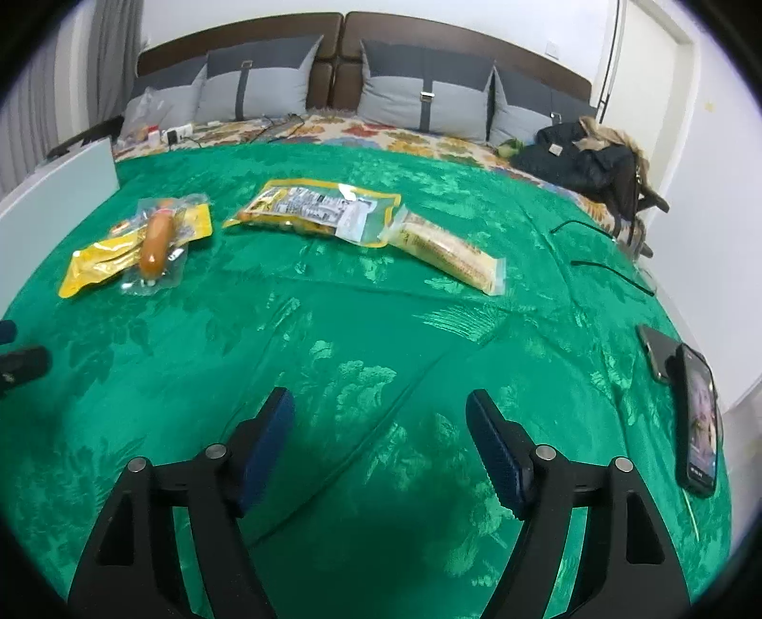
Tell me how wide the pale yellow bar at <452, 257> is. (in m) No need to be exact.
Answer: 0.03 m
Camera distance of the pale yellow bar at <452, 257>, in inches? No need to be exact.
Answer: 8 in
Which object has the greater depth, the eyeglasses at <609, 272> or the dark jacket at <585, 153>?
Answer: the dark jacket
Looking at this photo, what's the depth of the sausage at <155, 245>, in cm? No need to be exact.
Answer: 17 cm
